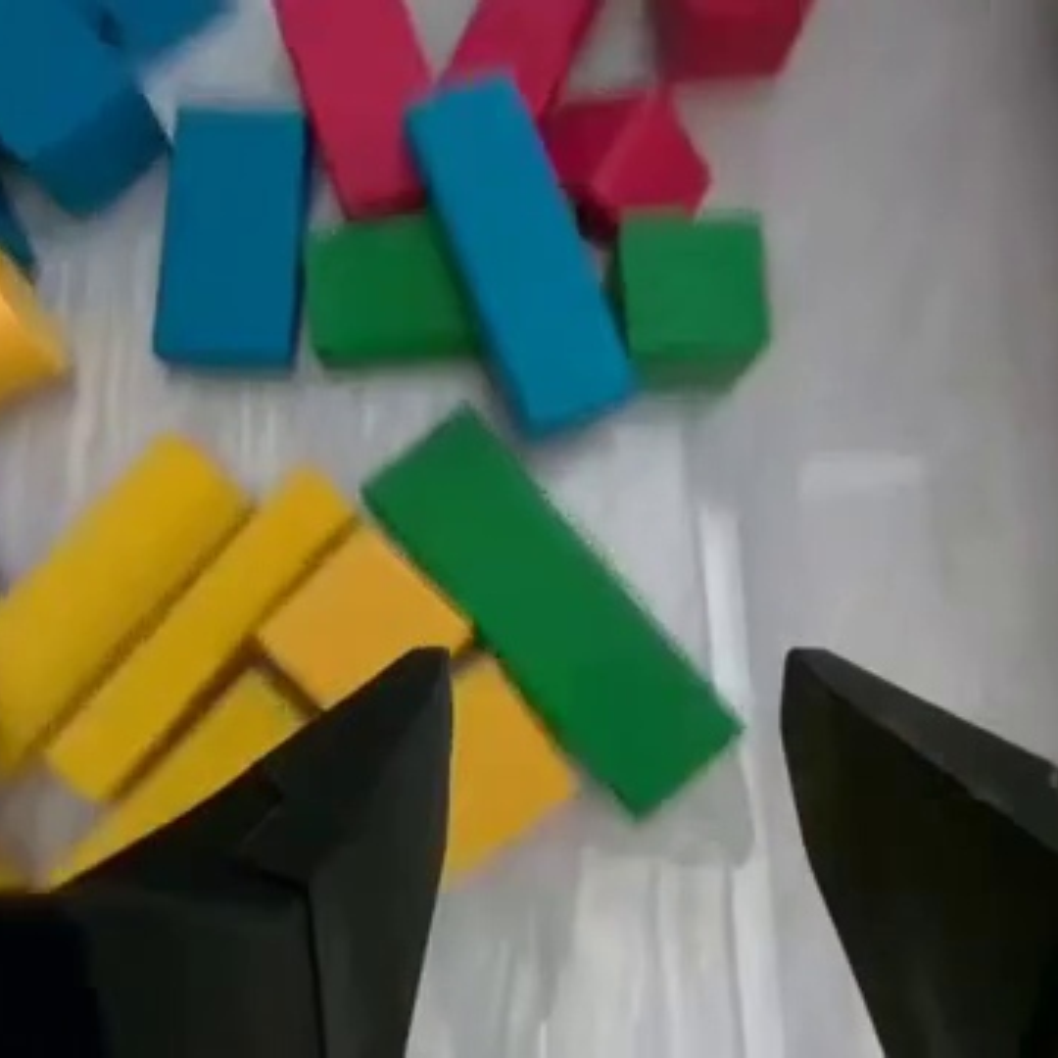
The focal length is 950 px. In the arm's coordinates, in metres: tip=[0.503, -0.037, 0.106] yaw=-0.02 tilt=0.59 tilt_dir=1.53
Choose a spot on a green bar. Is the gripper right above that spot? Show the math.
Green bar: pixel (551, 636)
Going straight down, the gripper lands at: (568, 716)
Offset right in the image ≈ -0.003 m
Offset up in the image ≈ 0.016 m
Image right, in the arm's axes = (cos(yaw), sin(yaw)) = (cos(-0.02), sin(-0.02)) = (1.000, -0.020)
Image up, in the arm's axes = (-sin(yaw), cos(yaw)) = (0.020, 1.000)
Move = offset right * image right + offset up * image up = -0.003 * (1.000, -0.020) + 0.016 * (0.020, 1.000) = (-0.003, 0.016) m
Goal = tip + move = (0.503, -0.037) + (-0.003, 0.016) = (0.500, -0.021) m
Length of the move = sqrt((-0.003)^2 + 0.016^2) = 0.016 m
Lined up (within 0.02 m)? 0.016 < 0.02, so yes
